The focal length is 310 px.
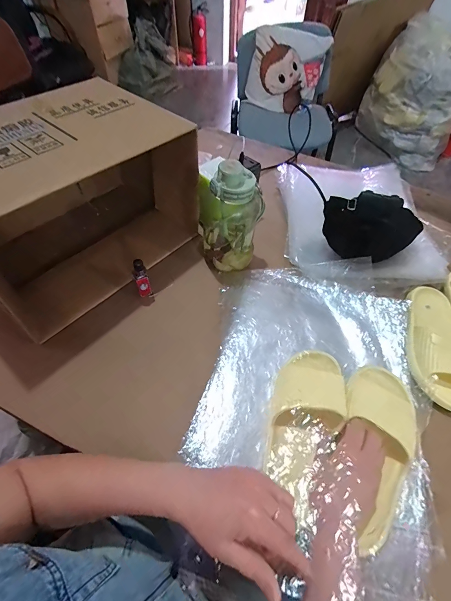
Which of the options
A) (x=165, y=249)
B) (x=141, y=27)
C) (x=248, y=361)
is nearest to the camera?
(x=248, y=361)

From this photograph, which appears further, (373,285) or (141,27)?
(141,27)

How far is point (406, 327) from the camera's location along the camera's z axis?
0.57 m

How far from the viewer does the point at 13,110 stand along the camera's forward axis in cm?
54.0

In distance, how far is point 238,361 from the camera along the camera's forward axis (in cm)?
52.3

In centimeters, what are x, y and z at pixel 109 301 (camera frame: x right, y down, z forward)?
(-23.2, 0.2, 61.5)

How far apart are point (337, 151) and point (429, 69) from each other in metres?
0.63

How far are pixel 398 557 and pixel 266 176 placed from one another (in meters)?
0.81

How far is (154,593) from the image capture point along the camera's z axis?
0.29m

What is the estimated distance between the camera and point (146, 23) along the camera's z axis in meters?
2.11

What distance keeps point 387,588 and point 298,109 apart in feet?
5.81

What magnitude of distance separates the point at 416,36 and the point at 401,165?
0.70 meters

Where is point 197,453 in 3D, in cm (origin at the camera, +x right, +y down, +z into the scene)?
(-4.1, 22.3, 44.6)

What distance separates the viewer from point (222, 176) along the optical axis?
1.684ft

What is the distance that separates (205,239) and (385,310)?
38.2cm

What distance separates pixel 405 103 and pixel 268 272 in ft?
6.71

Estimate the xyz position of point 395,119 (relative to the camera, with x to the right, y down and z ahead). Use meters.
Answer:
(1.120, -1.195, 2.024)

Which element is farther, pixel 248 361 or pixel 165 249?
pixel 165 249

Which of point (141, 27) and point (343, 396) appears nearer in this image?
point (343, 396)

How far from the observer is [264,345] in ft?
1.79

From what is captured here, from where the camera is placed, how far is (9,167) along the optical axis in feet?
1.40

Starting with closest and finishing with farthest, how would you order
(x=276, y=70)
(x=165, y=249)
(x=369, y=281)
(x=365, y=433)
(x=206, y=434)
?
(x=365, y=433), (x=206, y=434), (x=369, y=281), (x=165, y=249), (x=276, y=70)

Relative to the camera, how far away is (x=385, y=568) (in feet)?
1.23
